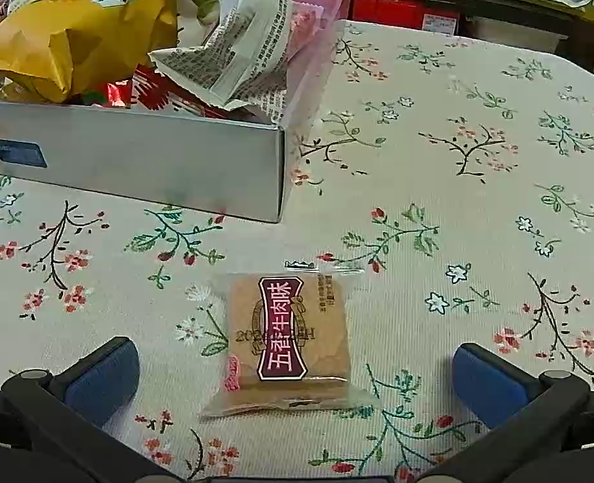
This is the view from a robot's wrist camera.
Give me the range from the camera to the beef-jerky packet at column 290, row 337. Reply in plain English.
The camera is 13.8 cm from the beef-jerky packet at column 290, row 337.
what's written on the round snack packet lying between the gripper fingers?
it's square, not round, and the label reads 五香牛肉味
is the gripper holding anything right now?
no, its jaws are open and empty
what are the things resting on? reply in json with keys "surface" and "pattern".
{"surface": "cream tablecloth", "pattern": "floral sprigs"}
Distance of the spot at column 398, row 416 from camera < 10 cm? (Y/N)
N.
